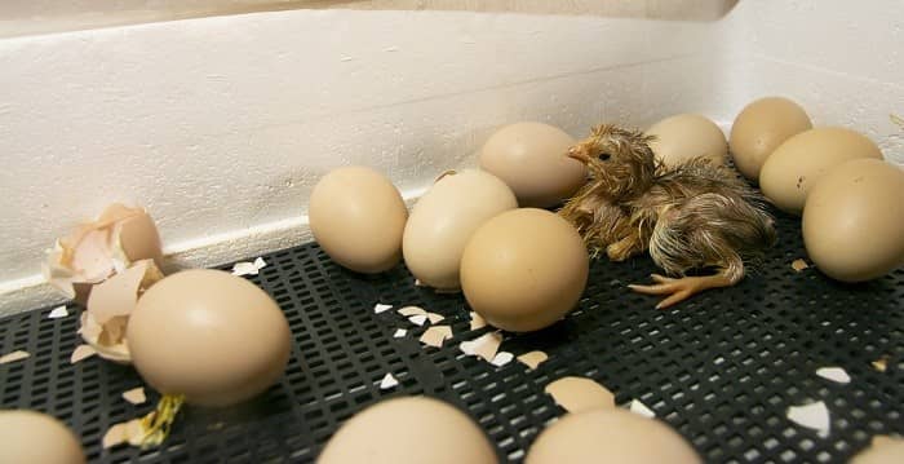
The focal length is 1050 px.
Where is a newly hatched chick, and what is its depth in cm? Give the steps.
Pixel: (665, 213)
Endpoints: (570, 154), (758, 257)
Apparent size = √((758 - 570)² + (257 - 154)²) = 214 px
Actual size ≈ 8.3 cm
Depth = focal length · actual size / apparent size = 1050 · 8.3 / 214 = 40.7 cm
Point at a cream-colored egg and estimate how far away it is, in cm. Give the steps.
Pixel: (208, 337)
Endpoints: (128, 326), (289, 349)
Apparent size = √((289 - 128)² + (349 - 326)²) = 163 px
Actual size ≈ 5.0 cm
Depth = focal length · actual size / apparent size = 1050 · 5.0 / 163 = 32.2 cm
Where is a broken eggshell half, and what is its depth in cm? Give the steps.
Pixel: (102, 250)
Endpoints: (47, 279), (153, 222)
Apparent size = √((153 - 47)² + (279 - 222)²) = 120 px
Actual size ≈ 4.4 cm
Depth = focal length · actual size / apparent size = 1050 · 4.4 / 120 = 38.5 cm
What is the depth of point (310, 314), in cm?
38.7
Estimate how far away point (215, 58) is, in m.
0.396
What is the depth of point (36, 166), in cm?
38.7
